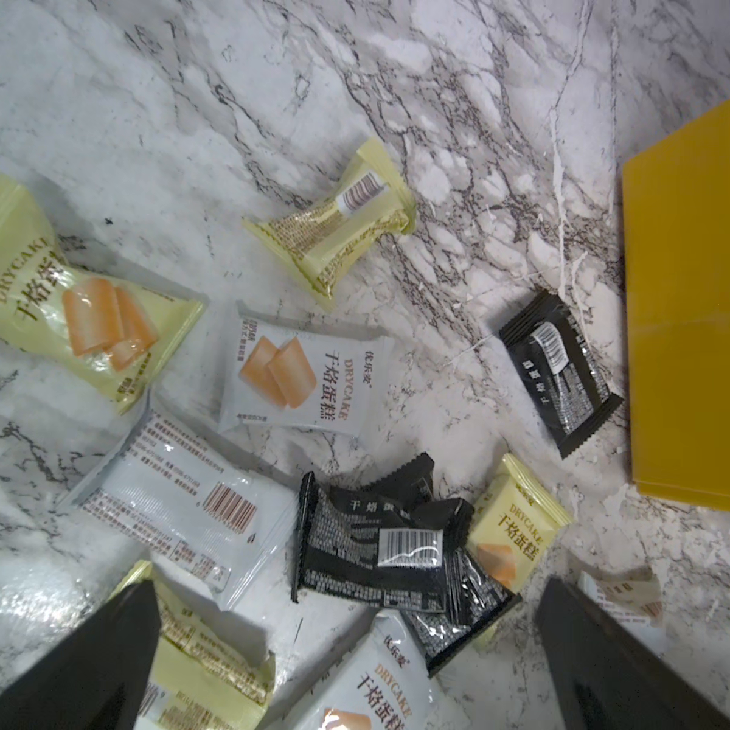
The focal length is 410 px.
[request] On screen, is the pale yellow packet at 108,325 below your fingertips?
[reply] No
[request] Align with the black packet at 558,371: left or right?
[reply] Right
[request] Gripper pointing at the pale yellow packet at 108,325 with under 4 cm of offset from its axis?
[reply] No
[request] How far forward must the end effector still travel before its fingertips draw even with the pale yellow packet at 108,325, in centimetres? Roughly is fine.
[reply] Around 8 cm
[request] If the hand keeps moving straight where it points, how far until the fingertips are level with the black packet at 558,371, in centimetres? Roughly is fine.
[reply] Around 14 cm
